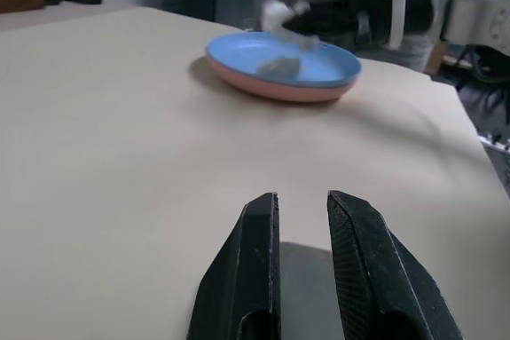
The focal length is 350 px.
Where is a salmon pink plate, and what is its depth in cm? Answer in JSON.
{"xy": [270, 83], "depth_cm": 36.4}
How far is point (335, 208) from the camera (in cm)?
9.0
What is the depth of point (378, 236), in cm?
7.2
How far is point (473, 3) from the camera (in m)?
0.305
